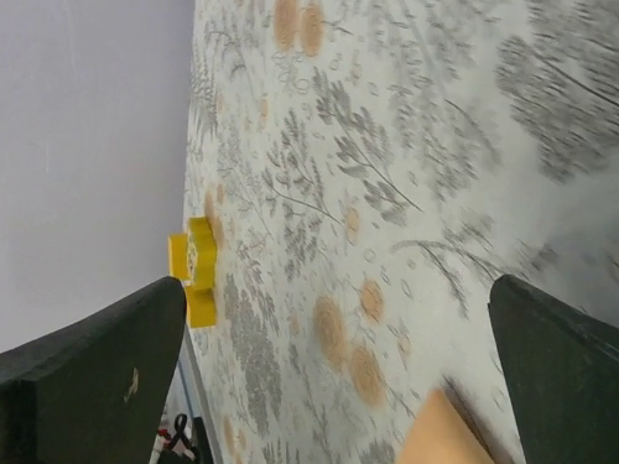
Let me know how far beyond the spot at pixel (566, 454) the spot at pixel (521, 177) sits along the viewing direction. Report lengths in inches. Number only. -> 2.1
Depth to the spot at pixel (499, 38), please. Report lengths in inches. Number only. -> 6.1
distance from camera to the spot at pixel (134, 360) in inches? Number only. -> 4.5
